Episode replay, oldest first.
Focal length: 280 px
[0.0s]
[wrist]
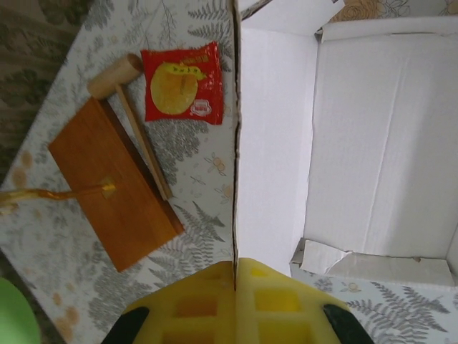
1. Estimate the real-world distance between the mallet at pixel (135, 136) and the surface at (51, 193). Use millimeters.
119 mm
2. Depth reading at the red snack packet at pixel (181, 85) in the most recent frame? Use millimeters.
309 mm
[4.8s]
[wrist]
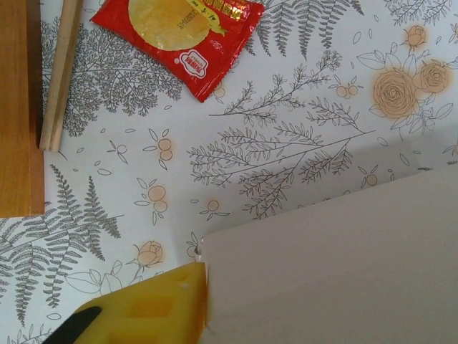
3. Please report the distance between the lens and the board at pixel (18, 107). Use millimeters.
184 mm
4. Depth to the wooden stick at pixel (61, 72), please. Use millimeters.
192 mm
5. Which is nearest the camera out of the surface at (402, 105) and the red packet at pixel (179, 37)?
The red packet at pixel (179, 37)
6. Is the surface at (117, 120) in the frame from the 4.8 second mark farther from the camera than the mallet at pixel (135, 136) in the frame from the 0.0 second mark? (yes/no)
No
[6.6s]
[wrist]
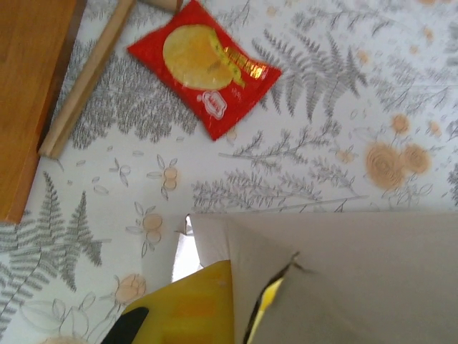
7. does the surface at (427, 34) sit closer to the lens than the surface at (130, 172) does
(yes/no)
No
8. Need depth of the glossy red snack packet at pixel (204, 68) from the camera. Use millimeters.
217 mm
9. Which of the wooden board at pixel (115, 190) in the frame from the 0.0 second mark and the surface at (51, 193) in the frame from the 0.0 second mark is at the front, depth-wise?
The surface at (51, 193) in the frame from the 0.0 second mark
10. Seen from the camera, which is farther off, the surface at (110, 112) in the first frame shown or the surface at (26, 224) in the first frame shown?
The surface at (26, 224) in the first frame shown
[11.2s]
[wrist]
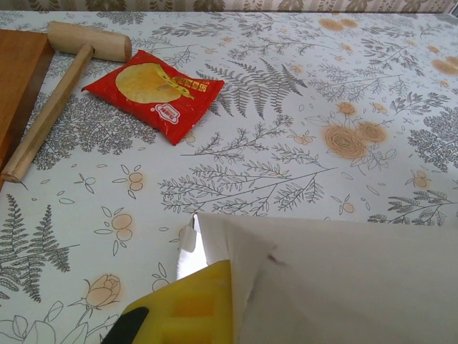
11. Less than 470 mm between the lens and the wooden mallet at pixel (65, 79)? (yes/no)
Yes
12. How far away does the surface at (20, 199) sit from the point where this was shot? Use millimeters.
185 mm
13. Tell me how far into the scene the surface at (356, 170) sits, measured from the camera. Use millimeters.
253 mm
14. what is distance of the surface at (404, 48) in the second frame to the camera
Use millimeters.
241 mm
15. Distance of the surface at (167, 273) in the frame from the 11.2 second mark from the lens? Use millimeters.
172 mm
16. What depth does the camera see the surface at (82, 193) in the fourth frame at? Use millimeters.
195 mm
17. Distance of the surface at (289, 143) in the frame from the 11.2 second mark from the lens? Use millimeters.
260 mm
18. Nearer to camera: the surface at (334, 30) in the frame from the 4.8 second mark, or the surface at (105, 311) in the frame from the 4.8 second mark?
The surface at (105, 311) in the frame from the 4.8 second mark
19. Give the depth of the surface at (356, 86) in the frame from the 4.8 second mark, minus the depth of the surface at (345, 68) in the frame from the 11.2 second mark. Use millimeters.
-130 mm
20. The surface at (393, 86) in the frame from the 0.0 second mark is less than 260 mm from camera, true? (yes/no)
Yes
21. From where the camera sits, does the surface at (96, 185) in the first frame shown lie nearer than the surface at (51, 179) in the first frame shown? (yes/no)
Yes
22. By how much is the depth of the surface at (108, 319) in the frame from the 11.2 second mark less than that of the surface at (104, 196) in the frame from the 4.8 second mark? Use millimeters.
51 mm
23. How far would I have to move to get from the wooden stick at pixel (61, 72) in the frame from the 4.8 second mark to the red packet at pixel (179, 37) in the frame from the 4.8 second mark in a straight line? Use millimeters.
86 mm
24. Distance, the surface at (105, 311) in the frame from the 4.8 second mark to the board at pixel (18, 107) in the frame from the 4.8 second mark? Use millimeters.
182 mm
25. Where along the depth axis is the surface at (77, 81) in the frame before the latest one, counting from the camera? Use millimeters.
193 mm
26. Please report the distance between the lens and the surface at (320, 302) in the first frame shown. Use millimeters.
64 mm
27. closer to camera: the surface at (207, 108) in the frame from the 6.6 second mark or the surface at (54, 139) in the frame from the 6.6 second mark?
The surface at (54, 139) in the frame from the 6.6 second mark
